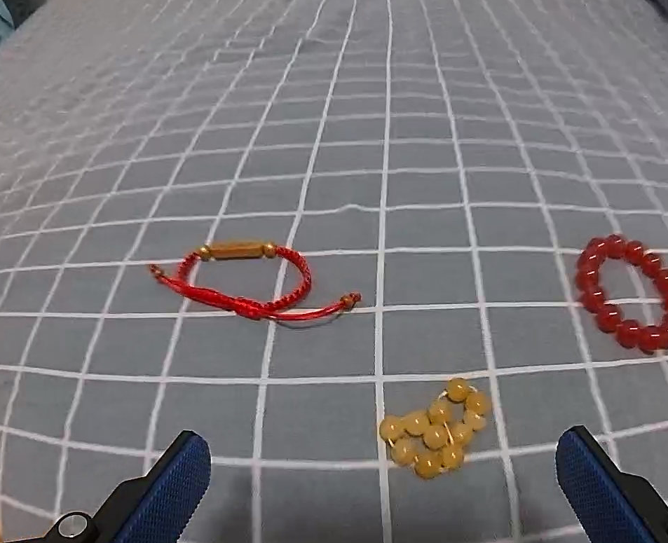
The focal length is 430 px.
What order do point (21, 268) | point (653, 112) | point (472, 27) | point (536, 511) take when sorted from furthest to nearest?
point (472, 27) → point (653, 112) → point (21, 268) → point (536, 511)

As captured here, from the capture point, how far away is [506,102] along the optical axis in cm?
33.9

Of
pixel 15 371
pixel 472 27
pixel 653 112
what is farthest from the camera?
pixel 472 27

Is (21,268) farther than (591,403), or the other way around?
(21,268)

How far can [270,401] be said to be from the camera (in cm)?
17.5

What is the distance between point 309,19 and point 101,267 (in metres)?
0.433

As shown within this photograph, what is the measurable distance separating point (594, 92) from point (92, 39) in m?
0.765

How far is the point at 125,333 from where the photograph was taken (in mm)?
204

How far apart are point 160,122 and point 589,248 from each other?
1.158ft

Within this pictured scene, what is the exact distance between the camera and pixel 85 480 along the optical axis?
15.5 centimetres

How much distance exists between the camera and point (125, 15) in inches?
24.82

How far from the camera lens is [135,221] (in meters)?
0.263

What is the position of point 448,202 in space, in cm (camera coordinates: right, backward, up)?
(6.7, -24.9, 4.2)

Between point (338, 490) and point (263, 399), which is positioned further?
point (263, 399)

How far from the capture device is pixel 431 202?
0.821 feet

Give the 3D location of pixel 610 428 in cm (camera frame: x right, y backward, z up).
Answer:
(12.0, -15.0, -6.6)

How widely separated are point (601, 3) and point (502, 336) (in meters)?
0.749

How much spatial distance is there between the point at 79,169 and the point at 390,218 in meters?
0.271

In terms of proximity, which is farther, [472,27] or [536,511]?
[472,27]

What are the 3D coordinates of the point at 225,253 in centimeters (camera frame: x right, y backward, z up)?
(-5.9, -22.8, 1.0)

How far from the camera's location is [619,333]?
178mm

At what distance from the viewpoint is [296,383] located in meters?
0.179

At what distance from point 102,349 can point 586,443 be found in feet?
0.703
